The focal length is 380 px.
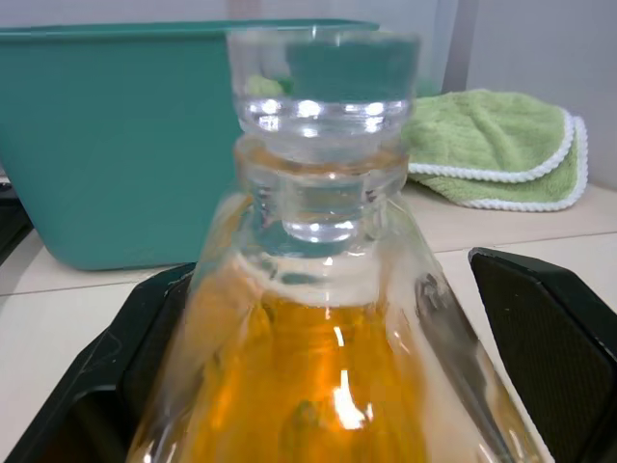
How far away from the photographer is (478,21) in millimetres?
529

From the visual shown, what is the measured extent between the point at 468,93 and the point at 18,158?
368 mm

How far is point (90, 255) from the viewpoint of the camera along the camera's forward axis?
246 mm

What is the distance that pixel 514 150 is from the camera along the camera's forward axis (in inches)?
13.73

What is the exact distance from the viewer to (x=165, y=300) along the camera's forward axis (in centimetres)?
7.0

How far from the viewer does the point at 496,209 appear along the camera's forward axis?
13.93 inches

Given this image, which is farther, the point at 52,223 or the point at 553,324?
the point at 52,223

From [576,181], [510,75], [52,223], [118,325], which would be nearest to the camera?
[118,325]

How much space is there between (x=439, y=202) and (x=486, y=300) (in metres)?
0.299

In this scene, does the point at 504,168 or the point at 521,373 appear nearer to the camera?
the point at 521,373

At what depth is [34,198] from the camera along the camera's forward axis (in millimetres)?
228

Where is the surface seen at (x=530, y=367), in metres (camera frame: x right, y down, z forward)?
(0.045, 0.028, 0.075)

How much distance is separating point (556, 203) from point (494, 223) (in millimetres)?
62

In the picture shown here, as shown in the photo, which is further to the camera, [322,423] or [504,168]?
[504,168]

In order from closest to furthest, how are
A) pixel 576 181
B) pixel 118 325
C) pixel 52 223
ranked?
pixel 118 325
pixel 52 223
pixel 576 181

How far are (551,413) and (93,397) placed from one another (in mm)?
79

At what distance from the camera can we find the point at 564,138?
34.4 cm

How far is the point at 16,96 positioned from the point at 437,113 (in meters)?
0.340

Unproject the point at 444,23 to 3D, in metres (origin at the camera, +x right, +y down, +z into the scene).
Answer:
(0.161, -0.240, 0.443)

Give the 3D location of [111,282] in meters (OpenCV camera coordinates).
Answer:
(-0.137, 0.038, 0.263)

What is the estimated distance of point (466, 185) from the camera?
0.343 metres

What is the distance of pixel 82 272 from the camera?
272 millimetres

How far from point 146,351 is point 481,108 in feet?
1.279
